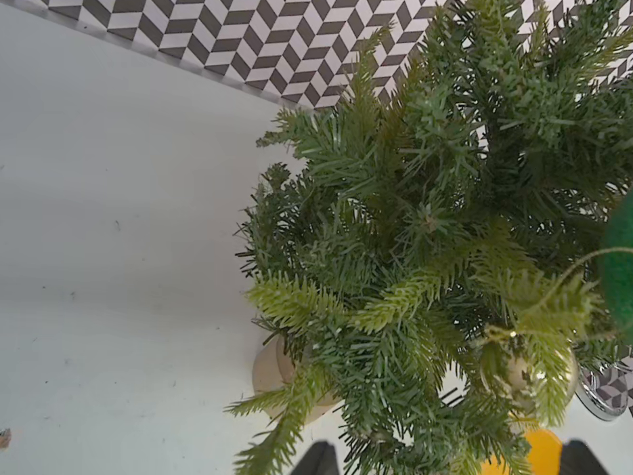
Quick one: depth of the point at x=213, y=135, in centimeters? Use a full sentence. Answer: The range from the camera to the point at x=213, y=135 is 50.3 centimeters.
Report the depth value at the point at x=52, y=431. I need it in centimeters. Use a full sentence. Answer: The z-distance from the camera to the point at x=52, y=431 is 34.6 centimeters.
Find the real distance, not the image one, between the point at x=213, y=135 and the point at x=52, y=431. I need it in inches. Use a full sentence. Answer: The 3D distance between the point at x=213, y=135 and the point at x=52, y=431 comes to 10.8 inches.
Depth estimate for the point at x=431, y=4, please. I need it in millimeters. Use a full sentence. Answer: From where the picture was taken, the point at x=431, y=4 is about 515 millimeters away.
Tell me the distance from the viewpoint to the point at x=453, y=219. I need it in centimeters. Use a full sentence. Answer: From the lens, the point at x=453, y=219 is about 19.5 centimeters away.
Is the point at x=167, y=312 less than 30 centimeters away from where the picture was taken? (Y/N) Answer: N.
